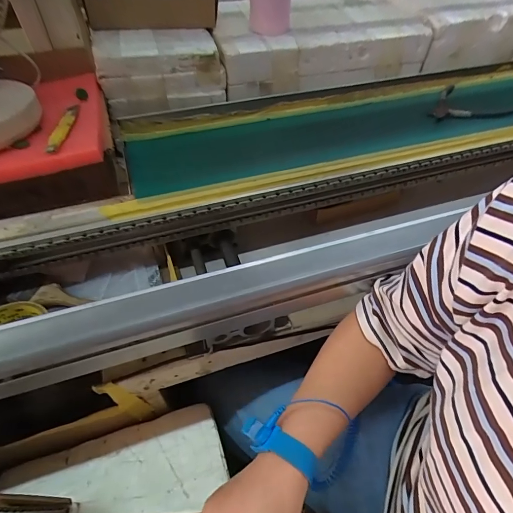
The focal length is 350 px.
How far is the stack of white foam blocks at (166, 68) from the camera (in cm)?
65.6
